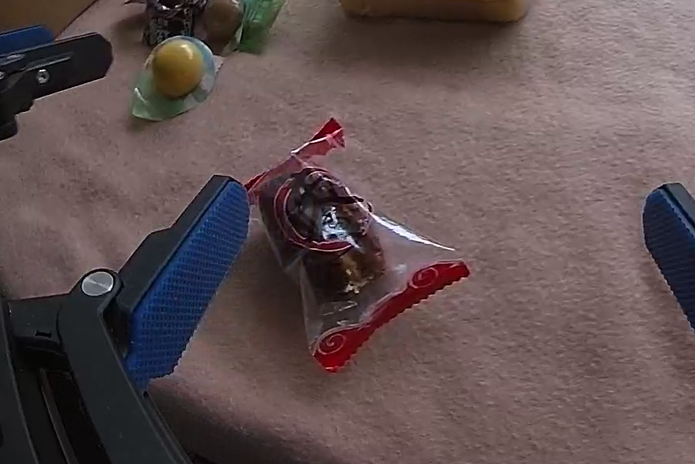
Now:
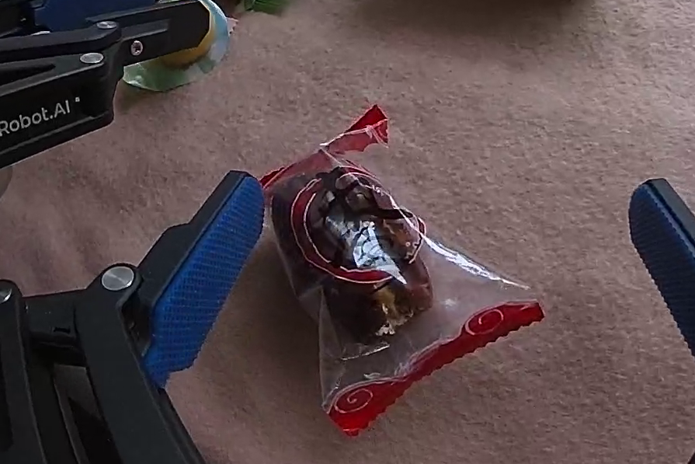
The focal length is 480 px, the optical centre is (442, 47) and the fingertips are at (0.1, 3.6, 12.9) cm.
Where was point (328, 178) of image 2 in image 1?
[299, 177]
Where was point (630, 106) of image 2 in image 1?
[544, 113]
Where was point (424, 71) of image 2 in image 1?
[377, 94]
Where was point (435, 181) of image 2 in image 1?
[386, 178]
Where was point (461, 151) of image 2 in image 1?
[406, 155]
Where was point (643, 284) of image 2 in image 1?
[555, 251]
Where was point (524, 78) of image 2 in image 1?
[457, 96]
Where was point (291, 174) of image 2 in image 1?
[271, 176]
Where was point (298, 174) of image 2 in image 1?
[277, 176]
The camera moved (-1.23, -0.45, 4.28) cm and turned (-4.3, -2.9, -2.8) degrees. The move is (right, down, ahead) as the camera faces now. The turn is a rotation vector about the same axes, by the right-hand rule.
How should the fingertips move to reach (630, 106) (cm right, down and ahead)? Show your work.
Match in image 1: (544, 113)
Lens distortion: too large to triangulate
Depth by eye: about 15.4 cm
Right of the camera: about 6.4 cm
Down from the camera: about 2.0 cm
Offset = (right, down, depth) - fingertips = (6.4, 2.0, 15.4) - (0.1, 3.6, 12.9) = (6.3, -1.6, 2.5) cm
Would closing now pinch that exact spot? no
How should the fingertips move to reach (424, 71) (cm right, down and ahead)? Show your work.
Match in image 1: (377, 94)
Lens distortion: small
Corrected for the turn = (377, 94) rotated by (4.3, 2.9, 2.8) degrees = (401, 55)
Shift in x = 401 - 424 = -23 px
Pixels from centre = 401 - 442 = -41 px
Depth = (focal length * move right - pixels from centre * move ahead) / shift = (480 * (-1.23) - (-41) * 4.28) / (-23) = (-590.4 - (-175.48)) / (-23) = -414.92 / (-23) = 18.0 cm
Right of the camera = (x - centre x) * depth / focal length = (424 - 442) * 18.0 / 480 = -0.7 cm
Down from the camera = (y - centre y) * depth / focal length = (71 - 47) * 18.0 / 480 = 0.9 cm
Offset = (right, down, depth) - fingertips = (-0.7, 0.9, 18.0) - (0.1, 3.6, 12.9) = (-0.8, -2.7, 5.1) cm
Would closing now pinch that exact spot? no
